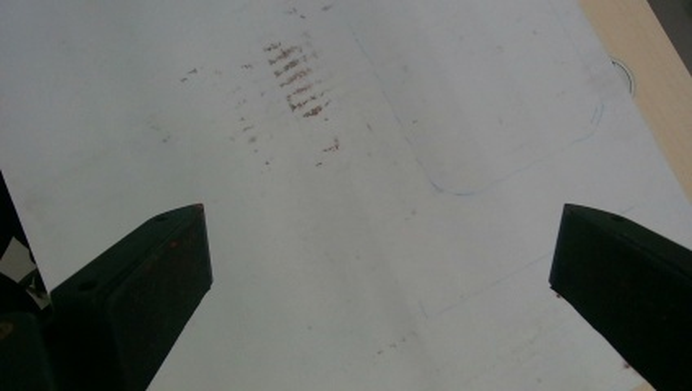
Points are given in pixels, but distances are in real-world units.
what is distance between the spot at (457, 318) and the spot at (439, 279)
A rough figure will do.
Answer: Looks like 33 mm.
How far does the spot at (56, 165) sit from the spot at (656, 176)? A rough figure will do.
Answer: That's roughly 498 mm.
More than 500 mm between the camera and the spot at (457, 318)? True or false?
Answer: False.
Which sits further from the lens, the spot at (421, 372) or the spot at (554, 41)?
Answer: The spot at (554, 41) is further.
